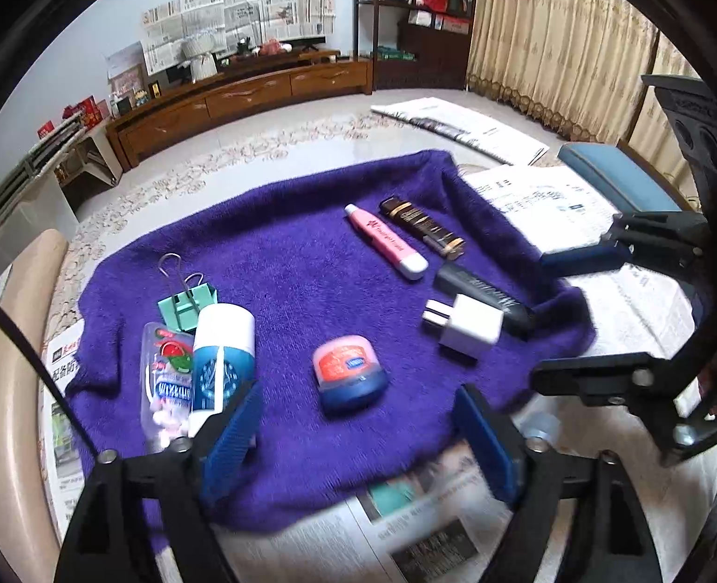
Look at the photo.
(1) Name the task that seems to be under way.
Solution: Picking up or sorting small items
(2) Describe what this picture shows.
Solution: Dark gripper jaws with blue pads reach toward small items, including a binder clip, a white plug and several tubes, in a room with a wooden cabinet and curtains.
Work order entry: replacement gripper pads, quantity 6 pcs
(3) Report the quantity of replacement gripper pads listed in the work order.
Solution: 6 pcs
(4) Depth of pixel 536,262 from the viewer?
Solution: 17.2 cm
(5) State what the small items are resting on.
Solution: They are resting on a purple cloth spread over newspapers.
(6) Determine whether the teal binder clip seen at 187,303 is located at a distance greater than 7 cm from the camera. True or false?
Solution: true
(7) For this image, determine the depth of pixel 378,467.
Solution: 10.0 cm
